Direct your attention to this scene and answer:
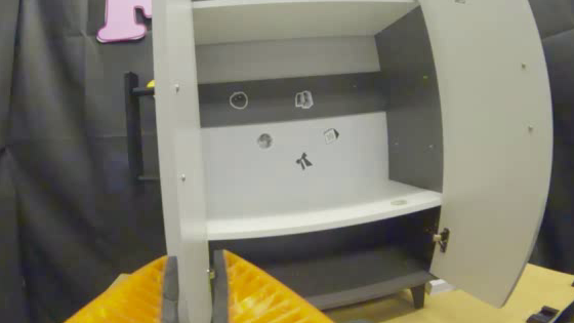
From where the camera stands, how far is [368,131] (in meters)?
0.917

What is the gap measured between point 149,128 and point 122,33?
380 millimetres

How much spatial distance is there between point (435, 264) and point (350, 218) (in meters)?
0.284

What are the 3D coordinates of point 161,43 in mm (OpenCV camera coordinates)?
(-115, -124, 269)

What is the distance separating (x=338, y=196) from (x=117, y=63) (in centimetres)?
82.3

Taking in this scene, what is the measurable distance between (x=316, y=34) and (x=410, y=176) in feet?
1.604

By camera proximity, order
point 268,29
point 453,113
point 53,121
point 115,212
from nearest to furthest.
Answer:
1. point 453,113
2. point 268,29
3. point 53,121
4. point 115,212

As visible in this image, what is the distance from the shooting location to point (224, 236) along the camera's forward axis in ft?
1.888

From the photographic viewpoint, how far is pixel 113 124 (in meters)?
0.932

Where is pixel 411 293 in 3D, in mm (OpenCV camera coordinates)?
(340, 392, 742)

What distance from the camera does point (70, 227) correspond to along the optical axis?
36.79 inches

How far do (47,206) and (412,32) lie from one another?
123.4 cm

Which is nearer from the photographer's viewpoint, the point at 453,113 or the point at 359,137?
the point at 453,113

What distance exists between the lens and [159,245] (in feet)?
3.451

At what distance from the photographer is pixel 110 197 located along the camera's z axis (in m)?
0.968

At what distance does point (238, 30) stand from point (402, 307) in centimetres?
87.5

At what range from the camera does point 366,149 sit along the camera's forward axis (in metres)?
0.923

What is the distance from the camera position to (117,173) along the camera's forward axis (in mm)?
963

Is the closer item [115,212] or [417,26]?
[417,26]

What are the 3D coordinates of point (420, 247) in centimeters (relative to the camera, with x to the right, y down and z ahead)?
(34.9, 25.7, 76.5)

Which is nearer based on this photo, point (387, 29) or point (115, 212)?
point (387, 29)

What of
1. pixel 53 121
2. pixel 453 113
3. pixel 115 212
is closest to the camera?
pixel 453 113

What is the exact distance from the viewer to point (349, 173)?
36.36 inches
